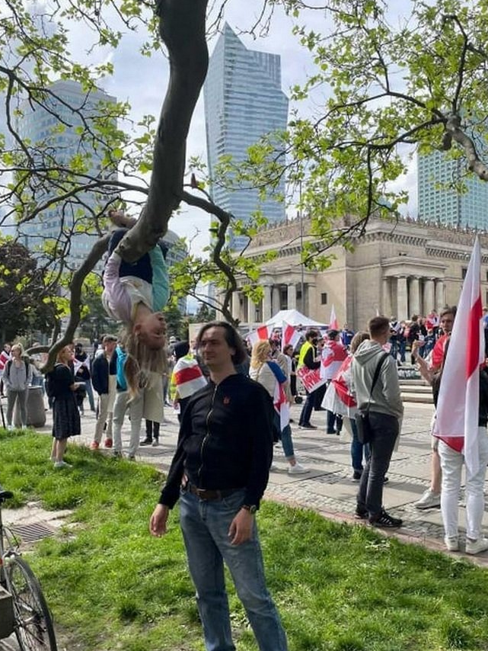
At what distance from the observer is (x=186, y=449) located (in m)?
3.37

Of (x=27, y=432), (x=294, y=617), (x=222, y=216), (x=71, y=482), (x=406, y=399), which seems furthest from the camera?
(x=406, y=399)

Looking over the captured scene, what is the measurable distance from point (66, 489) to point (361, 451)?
14.1 feet

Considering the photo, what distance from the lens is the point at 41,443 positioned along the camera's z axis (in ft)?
37.6

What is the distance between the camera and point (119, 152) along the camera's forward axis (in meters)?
5.48

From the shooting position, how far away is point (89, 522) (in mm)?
6939

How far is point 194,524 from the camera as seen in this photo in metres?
3.35

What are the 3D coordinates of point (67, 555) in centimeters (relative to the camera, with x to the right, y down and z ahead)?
(-181, 236, 589)

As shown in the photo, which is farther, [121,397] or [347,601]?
[121,397]

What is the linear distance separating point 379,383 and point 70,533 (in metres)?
3.90

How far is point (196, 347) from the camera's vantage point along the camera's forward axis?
11.0ft

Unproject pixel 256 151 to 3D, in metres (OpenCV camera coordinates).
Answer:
(0.13, -1.77, 5.98)

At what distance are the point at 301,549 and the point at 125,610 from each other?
5.94ft

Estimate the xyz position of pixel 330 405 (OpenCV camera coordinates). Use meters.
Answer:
(1.39, 1.29, 9.25)

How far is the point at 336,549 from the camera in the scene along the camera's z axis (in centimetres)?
547

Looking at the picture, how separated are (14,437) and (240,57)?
9965mm

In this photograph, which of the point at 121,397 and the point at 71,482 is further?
the point at 121,397

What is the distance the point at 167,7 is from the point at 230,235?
299 centimetres

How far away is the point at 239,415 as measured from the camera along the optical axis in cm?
317

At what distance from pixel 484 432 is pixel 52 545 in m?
4.63

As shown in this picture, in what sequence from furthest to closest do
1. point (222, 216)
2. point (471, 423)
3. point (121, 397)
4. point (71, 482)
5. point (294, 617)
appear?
point (121, 397), point (71, 482), point (471, 423), point (294, 617), point (222, 216)

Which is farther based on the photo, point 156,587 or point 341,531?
point 341,531

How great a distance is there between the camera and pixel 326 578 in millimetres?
4857
